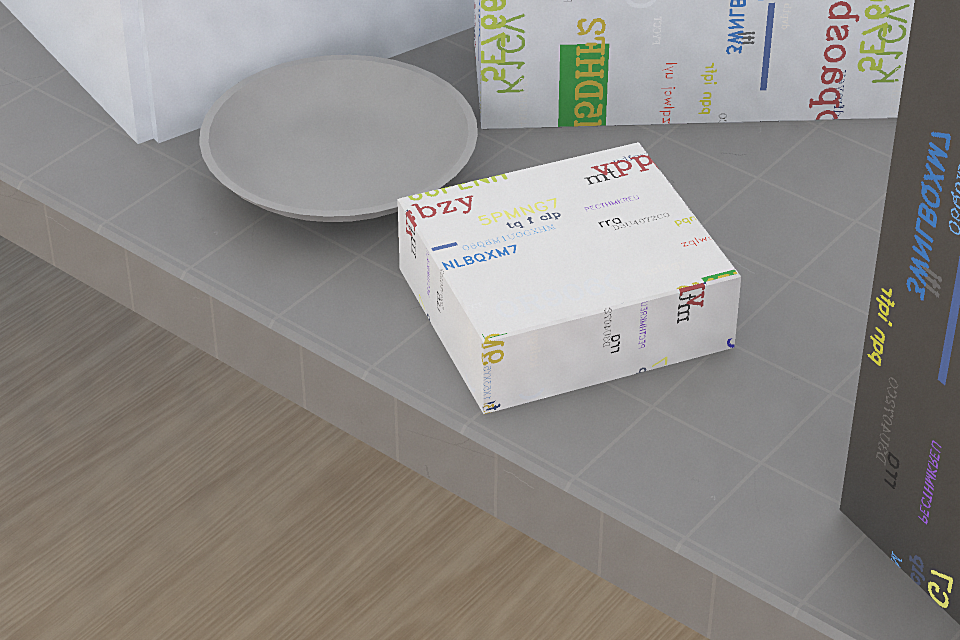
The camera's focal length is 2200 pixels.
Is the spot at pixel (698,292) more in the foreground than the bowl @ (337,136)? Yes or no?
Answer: Yes.
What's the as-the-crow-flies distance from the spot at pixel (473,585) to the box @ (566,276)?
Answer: Around 79.6 cm.
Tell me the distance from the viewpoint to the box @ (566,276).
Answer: Around 64.0 cm.
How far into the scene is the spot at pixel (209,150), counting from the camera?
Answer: Around 71.0 cm.
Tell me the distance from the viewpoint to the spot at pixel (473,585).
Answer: Around 141.5 cm.
